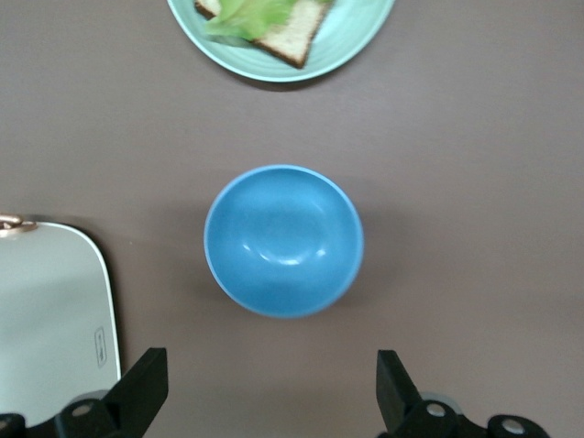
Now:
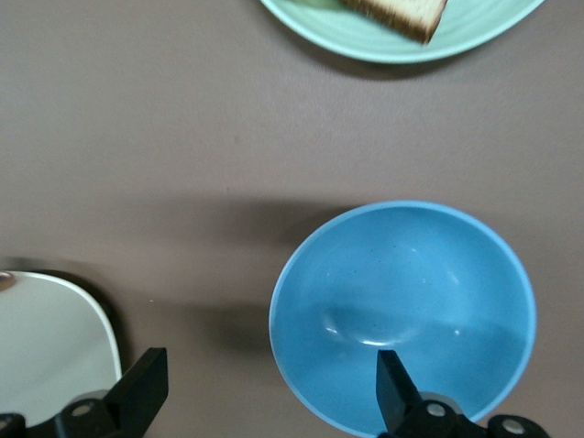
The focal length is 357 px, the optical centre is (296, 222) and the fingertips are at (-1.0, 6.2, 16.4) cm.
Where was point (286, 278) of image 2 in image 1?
[215, 213]
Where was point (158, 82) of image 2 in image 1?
[131, 91]
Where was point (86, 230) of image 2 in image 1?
[84, 193]
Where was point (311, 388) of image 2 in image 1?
[236, 288]
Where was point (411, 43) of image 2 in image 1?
[293, 68]
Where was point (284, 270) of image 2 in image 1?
[213, 208]
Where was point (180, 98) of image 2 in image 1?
[147, 102]
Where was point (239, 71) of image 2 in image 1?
[186, 84]
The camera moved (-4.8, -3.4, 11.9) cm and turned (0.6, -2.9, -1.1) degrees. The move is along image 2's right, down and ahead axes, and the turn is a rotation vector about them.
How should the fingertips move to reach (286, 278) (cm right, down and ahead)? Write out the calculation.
In image 1: (215, 213)
Lens distortion: small
Without the rotation = (215, 213) rotated by (-0.6, 2.9, 1.1) degrees = (234, 215)
Parallax in y = 215 − 278 = -63 px
Pixels from centre = 215 − 222 = -7 px
Depth = (focal length × move down − pixels from centre × move ahead) / parallax = (357 × (-3.4) − (-7) × 11.9) / (-63) = (-1213.8 − (-83.3)) / (-63) = -1130.5 / (-63) = 17.9 cm
Right of the camera = (x − centre x) × depth / focal length = (286 − 296) × 17.9 / 357 = -0.5 cm
Down from the camera = (y − centre y) × depth / focal length = (278 − 222) × 17.9 / 357 = 2.8 cm
Offset = (right, down, depth) − fingertips = (-0.5, 2.8, 17.9) − (-1.0, 6.2, 16.4) = (0.5, -3.4, 1.5) cm
If I closed now, would that point be between the fingertips? no
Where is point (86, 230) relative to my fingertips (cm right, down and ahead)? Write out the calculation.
In image 1: (84, 193)
Lens distortion: small
Without the rotation = (84, 193) rotated by (-0.6, 2.9, 1.1) degrees = (108, 194)
Parallax in y = 194 − 230 = -36 px
Pixels from centre = 194 − 222 = -28 px
Depth = (focal length × move down − pixels from centre × move ahead) / parallax = (357 × (-3.4) − (-28) × 11.9) / (-36) = (-1213.8 − (-333.2)) / (-36) = -880.6 / (-36) = 24.5 cm
Right of the camera ≈ -14.6 cm
Down from the camera ≈ 0.5 cm
Offset = (right, down, depth) − fingertips = (-14.6, 0.5, 24.5) − (-1.0, 6.2, 16.4) = (-13.6, -5.7, 8.1) cm
If I closed now, would that point be between the fingertips? no
